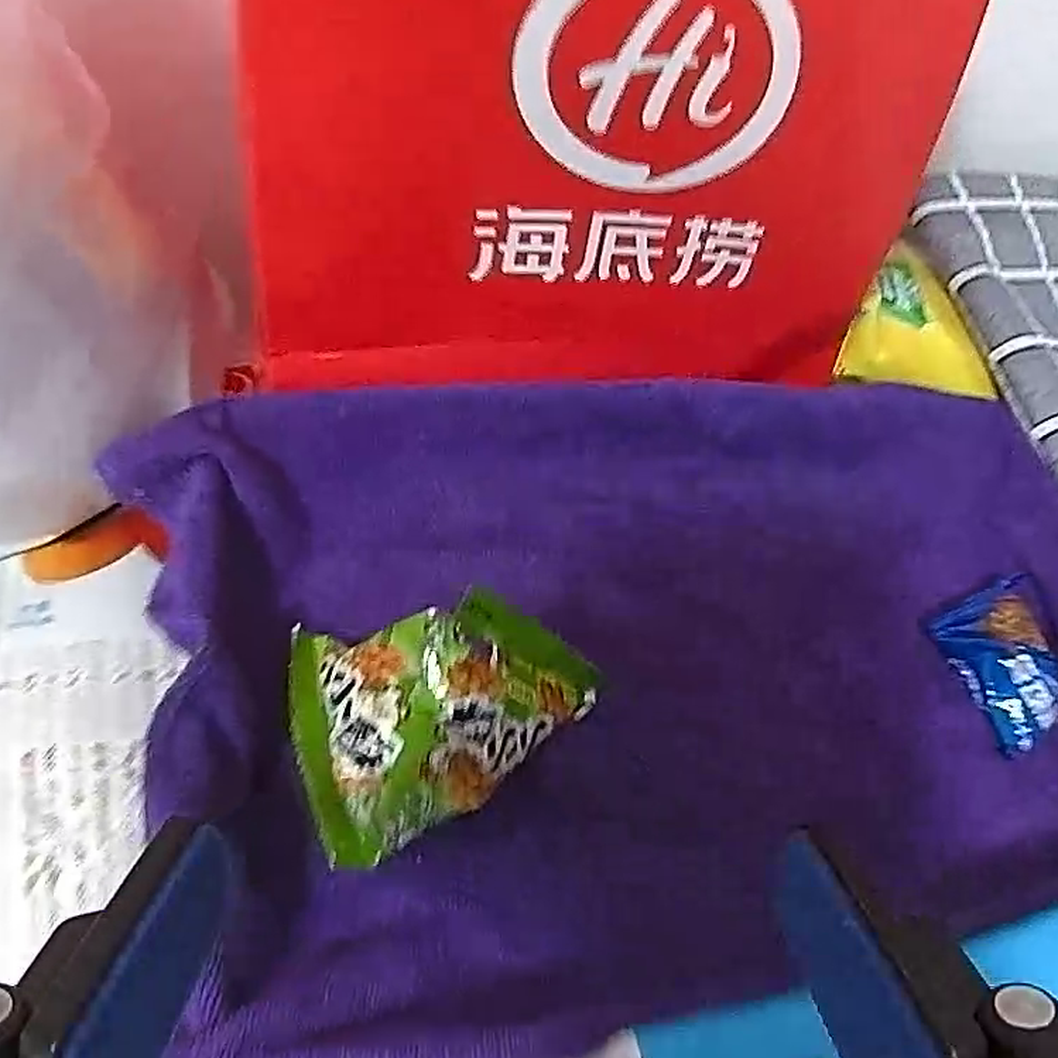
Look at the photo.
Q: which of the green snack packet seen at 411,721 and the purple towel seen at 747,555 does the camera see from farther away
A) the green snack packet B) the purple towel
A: B)
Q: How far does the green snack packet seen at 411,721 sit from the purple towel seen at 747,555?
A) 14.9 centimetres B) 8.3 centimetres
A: A)
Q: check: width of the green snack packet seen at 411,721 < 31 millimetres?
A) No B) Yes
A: A)
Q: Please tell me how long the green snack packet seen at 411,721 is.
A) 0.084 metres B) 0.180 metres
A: A)
